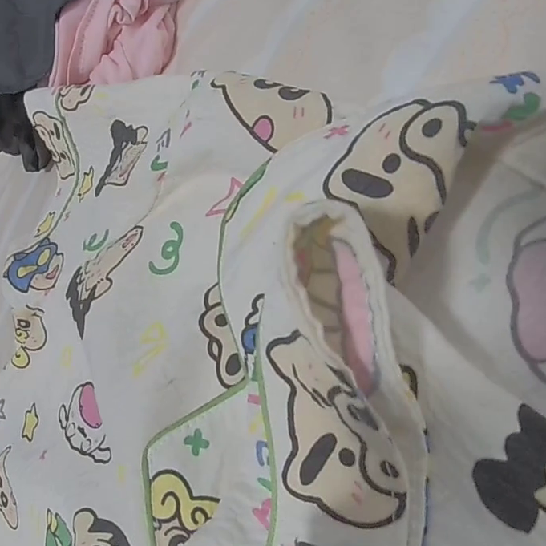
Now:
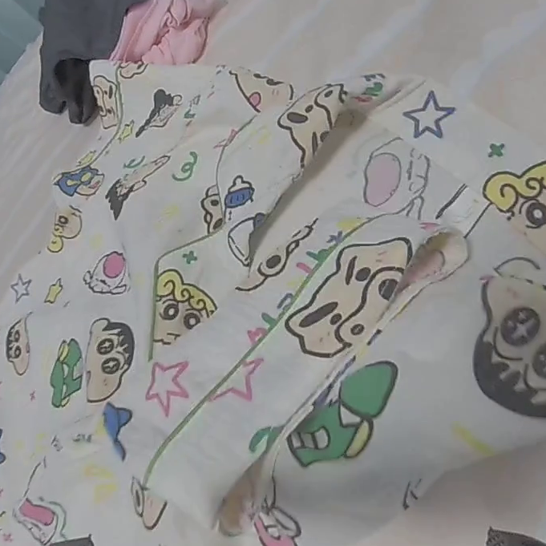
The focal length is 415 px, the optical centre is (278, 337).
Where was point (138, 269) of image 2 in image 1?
[118, 450]
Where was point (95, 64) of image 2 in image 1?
[31, 96]
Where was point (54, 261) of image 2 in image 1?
[24, 380]
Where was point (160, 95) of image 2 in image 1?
[119, 129]
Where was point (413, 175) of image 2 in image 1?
out of view
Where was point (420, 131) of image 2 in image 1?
out of view
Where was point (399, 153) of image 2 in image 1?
out of view
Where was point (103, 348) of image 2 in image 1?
out of view
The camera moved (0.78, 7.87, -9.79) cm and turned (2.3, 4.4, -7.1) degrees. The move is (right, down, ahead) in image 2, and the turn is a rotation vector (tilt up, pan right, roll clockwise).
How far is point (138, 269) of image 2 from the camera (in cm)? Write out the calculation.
In image 1: (118, 450)
Lens distortion: too large to triangulate
Depth ≈ 23.6 cm
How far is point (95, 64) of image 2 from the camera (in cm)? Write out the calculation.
In image 1: (31, 96)
Lens distortion: too large to triangulate
Depth ≈ 31.1 cm
